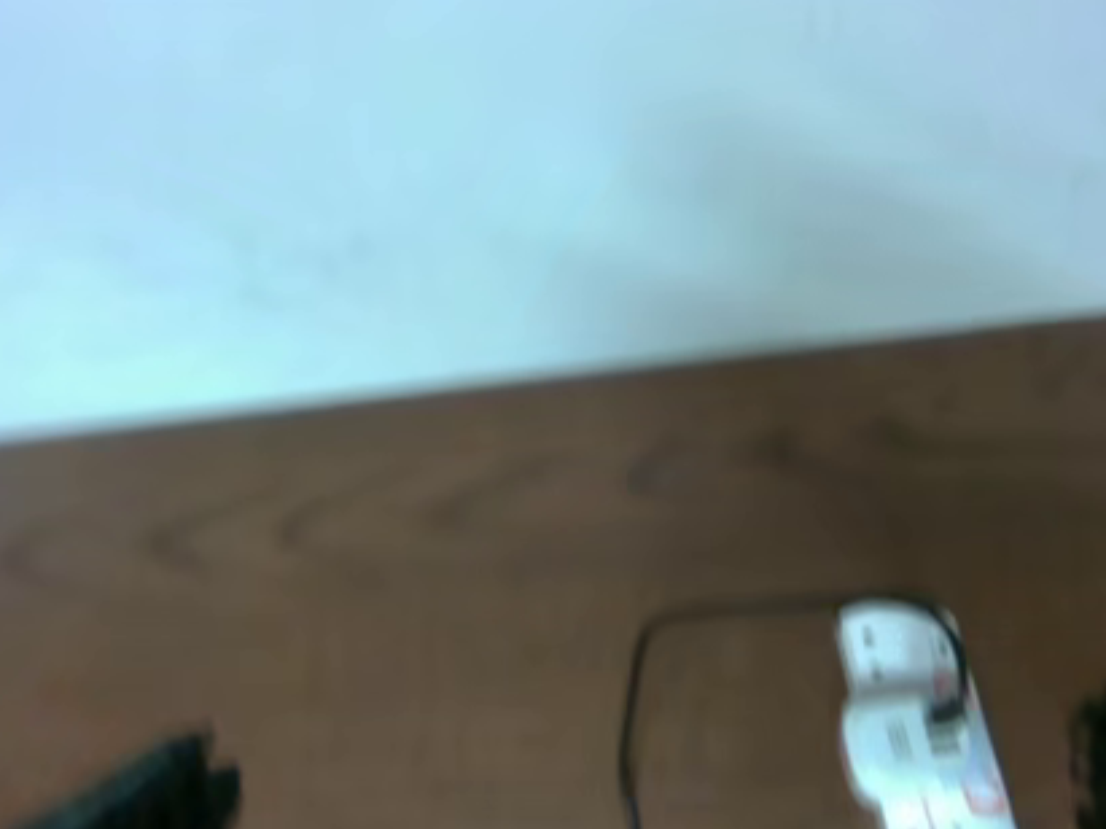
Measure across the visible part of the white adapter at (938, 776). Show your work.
Physical span ≈ 6.6 cm
Edge pixels: (862, 800), (993, 760)
Apparent span = √((993 - 862)² + (800 - 760)²) = 137 px
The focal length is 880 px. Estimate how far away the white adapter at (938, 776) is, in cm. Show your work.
Distance from the camera = focal length × physical span / apparent span = 880 × 6.6 / 137 = 42.4 cm
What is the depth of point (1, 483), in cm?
63.4
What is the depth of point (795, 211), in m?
0.52
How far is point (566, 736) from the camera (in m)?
0.50
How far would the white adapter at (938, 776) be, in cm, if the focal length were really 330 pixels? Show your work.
Distance from the camera = focal length × physical span / apparent span = 330 × 6.6 / 137 = 15.9 cm
